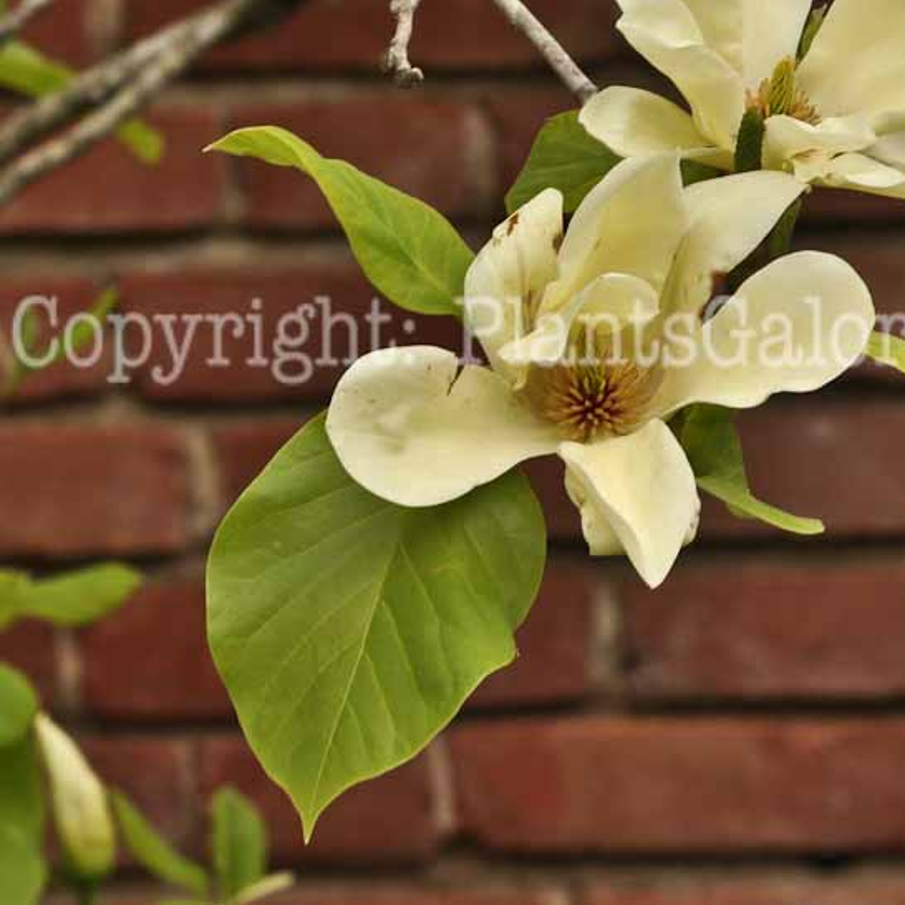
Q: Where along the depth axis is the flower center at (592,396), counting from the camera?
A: 24.7 inches
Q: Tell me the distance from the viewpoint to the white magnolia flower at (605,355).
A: 24.6 inches
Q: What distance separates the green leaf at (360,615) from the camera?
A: 23.8 inches
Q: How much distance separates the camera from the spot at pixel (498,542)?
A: 23.9 inches
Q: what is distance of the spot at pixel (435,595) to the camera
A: 24.0 inches
